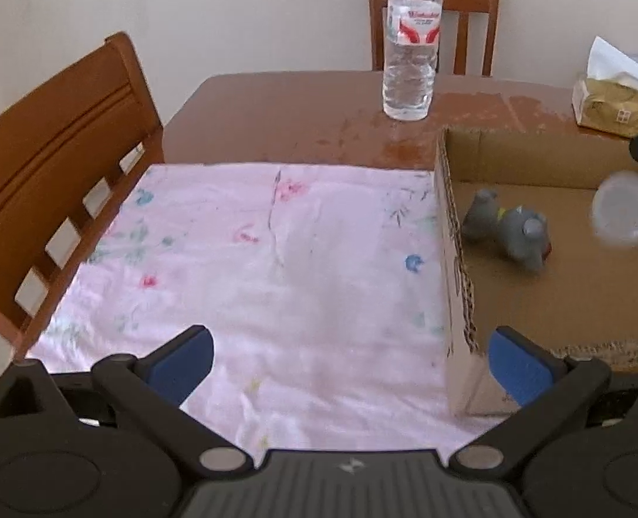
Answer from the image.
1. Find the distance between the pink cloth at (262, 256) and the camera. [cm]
35.9 cm
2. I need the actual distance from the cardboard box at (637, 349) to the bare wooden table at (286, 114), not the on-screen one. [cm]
48.4 cm
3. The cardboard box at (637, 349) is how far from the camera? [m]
0.188 m
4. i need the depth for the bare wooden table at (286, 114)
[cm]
54.9 cm
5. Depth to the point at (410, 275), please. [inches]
13.3 in
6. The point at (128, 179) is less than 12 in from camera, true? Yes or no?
no
